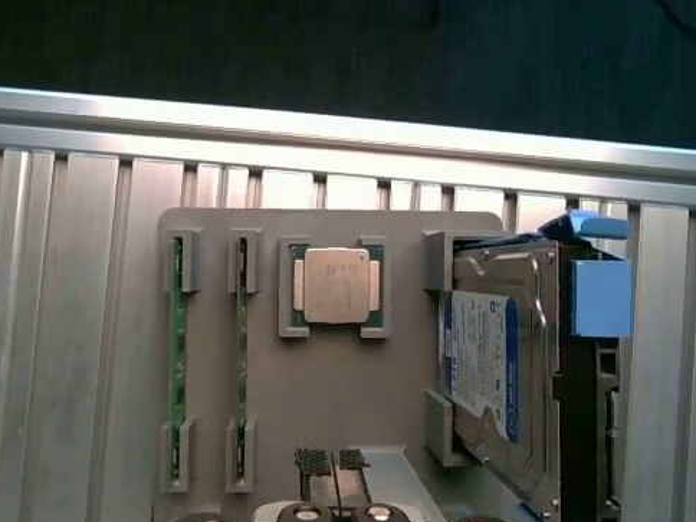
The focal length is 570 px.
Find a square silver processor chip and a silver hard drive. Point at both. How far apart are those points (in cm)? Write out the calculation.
Square silver processor chip: pixel (335, 288), depth ≈ 32.6 cm
Silver hard drive: pixel (498, 371), depth ≈ 24.2 cm
Gap in the image plane ≈ 7.2 cm
Depth gap = 32.6 - 24.2 = 8.4 cm
Distance = sqrt(gap in the image plane^2 + depth gap^2) = sqrt(7.2^2 + 8.4^2) = 11.1 cm
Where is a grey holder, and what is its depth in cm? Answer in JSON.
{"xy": [275, 400], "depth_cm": 33.5}
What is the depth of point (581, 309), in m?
0.19
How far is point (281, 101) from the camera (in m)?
1.22
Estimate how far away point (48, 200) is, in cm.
34.6
